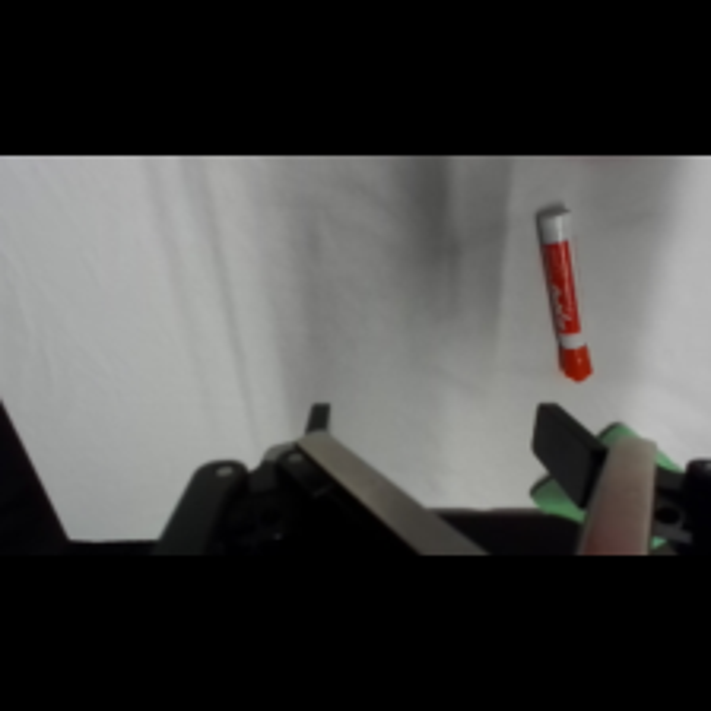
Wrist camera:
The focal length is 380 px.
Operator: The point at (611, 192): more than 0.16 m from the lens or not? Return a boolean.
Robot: True
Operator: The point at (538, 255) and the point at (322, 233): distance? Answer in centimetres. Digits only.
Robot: 15.0
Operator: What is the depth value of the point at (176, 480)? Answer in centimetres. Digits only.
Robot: 35.9
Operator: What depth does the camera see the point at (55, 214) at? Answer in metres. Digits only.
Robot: 0.272
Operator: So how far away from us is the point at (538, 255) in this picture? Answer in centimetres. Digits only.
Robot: 26.5
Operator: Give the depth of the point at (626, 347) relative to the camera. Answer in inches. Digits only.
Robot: 11.3
